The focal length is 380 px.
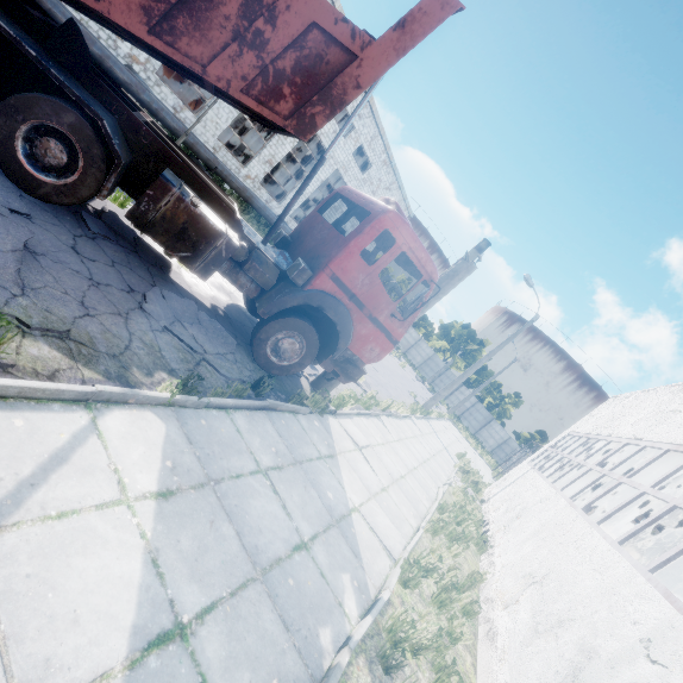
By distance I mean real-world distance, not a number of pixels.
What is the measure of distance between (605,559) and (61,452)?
748cm

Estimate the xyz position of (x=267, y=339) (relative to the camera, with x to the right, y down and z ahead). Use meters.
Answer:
(-1.35, -0.02, 6.89)

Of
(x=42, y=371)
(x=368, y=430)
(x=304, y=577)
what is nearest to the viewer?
(x=42, y=371)

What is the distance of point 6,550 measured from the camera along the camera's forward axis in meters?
2.11

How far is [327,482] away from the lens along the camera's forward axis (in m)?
6.11

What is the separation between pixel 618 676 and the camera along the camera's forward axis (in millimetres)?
3872

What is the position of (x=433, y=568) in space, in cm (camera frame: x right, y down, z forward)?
(154, 381, 637)

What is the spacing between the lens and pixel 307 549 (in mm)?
4413

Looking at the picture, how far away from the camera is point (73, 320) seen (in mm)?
3952

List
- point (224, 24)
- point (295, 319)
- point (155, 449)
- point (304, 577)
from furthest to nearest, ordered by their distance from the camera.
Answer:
point (295, 319)
point (224, 24)
point (304, 577)
point (155, 449)

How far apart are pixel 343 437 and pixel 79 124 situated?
6.87 metres

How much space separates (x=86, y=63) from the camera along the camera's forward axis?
4.71m

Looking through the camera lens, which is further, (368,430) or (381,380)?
(381,380)

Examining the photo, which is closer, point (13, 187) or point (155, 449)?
point (155, 449)

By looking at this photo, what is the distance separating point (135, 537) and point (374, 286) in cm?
522

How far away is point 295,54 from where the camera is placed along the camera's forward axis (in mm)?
4870

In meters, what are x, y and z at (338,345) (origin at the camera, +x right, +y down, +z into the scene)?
(-0.06, 0.09, 7.22)

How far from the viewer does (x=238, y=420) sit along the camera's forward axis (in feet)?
17.2

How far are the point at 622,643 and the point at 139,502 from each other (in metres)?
5.29

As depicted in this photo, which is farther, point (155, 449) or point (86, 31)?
point (86, 31)

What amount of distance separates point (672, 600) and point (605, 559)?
176 cm

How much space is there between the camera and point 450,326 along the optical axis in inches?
2204

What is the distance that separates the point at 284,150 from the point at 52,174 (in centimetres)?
2297
